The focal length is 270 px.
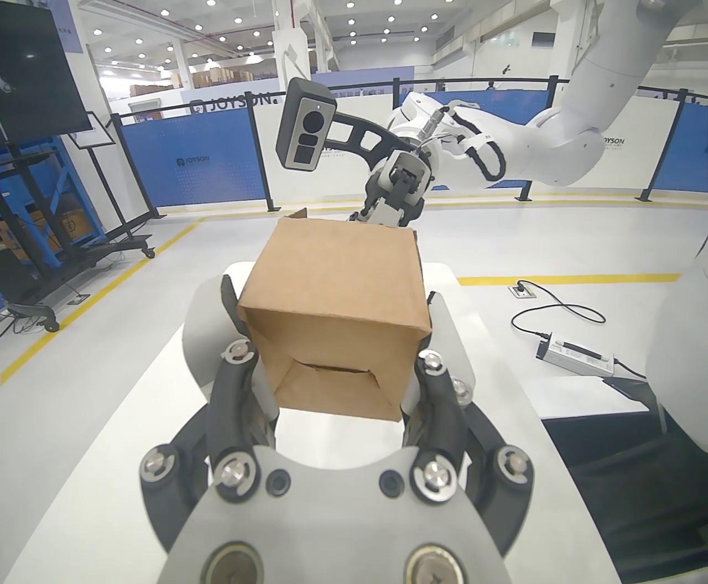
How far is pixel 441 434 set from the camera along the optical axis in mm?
69

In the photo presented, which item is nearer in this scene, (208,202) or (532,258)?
(532,258)

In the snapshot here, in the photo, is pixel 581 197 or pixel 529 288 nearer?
pixel 529 288

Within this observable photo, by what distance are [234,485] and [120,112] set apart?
13.961ft

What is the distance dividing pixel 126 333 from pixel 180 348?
1.359 m

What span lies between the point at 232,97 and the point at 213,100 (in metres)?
0.213

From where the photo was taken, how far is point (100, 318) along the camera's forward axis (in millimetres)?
1592

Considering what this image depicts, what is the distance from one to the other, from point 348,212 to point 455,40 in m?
4.229

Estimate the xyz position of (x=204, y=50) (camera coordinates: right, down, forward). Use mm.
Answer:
(-2239, -4122, 4116)

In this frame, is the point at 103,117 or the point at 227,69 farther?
the point at 227,69

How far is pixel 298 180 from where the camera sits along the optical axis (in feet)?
9.606

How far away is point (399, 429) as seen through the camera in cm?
33.9

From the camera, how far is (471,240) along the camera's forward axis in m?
2.169

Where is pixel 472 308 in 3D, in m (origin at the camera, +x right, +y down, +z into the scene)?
(0.279, 0.025, 0.545)

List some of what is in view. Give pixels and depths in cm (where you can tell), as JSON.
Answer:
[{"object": "power brick", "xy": [574, 354], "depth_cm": 108.0}, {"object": "dark screen", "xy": [33, 71]}]

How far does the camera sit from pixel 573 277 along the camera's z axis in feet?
5.388

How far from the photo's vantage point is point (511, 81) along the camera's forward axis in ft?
7.550

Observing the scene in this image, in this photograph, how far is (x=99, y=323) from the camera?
1.548m
